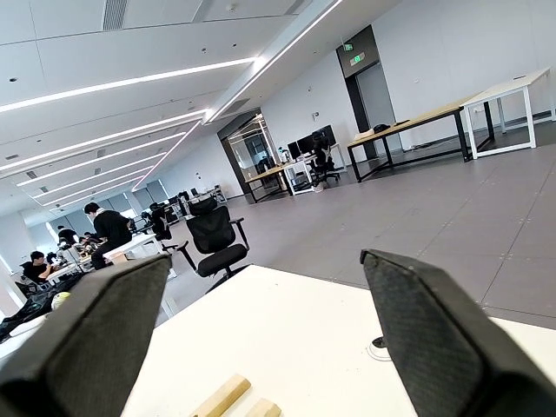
Are the camera and the spot at x=425, y=295 separated by more than 4 cm?
(1) Yes
(2) No
(1)
Are the camera and the spot at x=375, y=292 separated by more than 4 cm?
(1) No
(2) Yes
(2)
Are the camera and the spot at x=331, y=391 separated by more than 80 cm?
(1) Yes
(2) No
(2)
